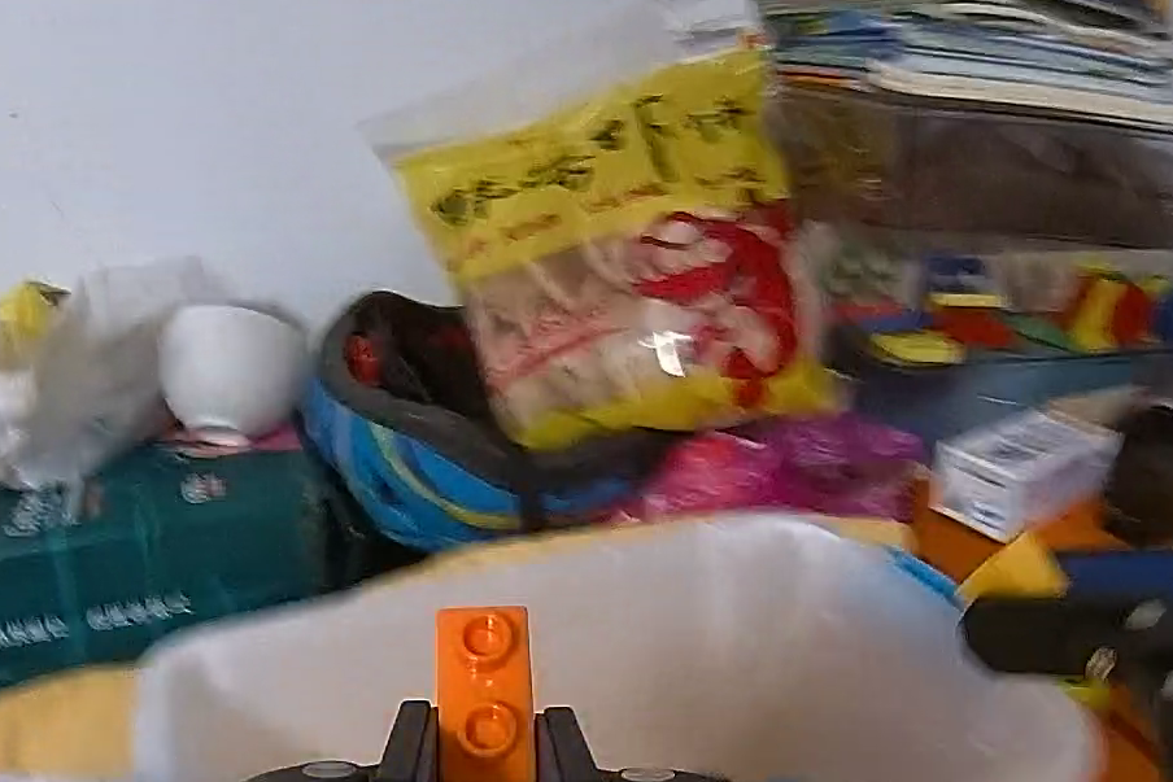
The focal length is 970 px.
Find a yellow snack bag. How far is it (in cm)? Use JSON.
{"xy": [613, 241], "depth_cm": 56.2}
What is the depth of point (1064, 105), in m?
0.41
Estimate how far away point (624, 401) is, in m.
0.56
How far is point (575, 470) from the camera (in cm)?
56.8
